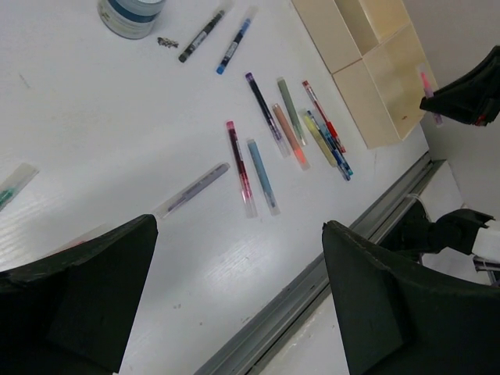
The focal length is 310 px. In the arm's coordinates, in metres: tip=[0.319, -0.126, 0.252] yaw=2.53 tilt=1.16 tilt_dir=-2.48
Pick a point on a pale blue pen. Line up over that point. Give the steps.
Pale blue pen: at (252, 146)
Spot straight below the gripper: (128, 236)
Offset right in the picture ~ 0.162 m
Offset up in the picture ~ 0.135 m
Picture right, in the arm's axes = (cos(yaw), sin(yaw)) = (cos(2.53), sin(2.53)) = (-0.819, 0.574)
Picture up, in the arm's axes = (-sin(yaw), cos(yaw)) = (-0.574, -0.819)
Move = offset right * picture right + offset up * picture up = 0.162 * (-0.819, 0.574) + 0.135 * (-0.574, -0.819) = (-0.210, -0.018) m
Target = tip + move = (0.319, -0.126) + (-0.210, -0.018) = (0.109, -0.144) m
Length of the move = sqrt((-0.210)**2 + (-0.018)**2) = 0.211 m
Lined up before moving (within 0.02 m)? 0.211 >= 0.02, so no
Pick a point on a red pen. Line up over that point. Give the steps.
Red pen: at (306, 85)
Spot straight below the gripper: (128, 236)
Offset right in the picture ~ 0.272 m
Offset up in the picture ~ 0.267 m
Picture right, in the arm's axes = (cos(yaw), sin(yaw)) = (cos(2.53), sin(2.53)) = (-0.819, 0.574)
Picture up, in the arm's axes = (-sin(yaw), cos(yaw)) = (-0.574, -0.819)
Move = offset right * picture right + offset up * picture up = 0.272 * (-0.819, 0.574) + 0.267 * (-0.574, -0.819) = (-0.376, -0.063) m
Target = tip + move = (0.319, -0.126) + (-0.376, -0.063) = (-0.057, -0.189) m
Length of the move = sqrt((-0.376)**2 + (-0.063)**2) = 0.381 m
Lined up before moving (within 0.02 m)? 0.381 >= 0.02, so no
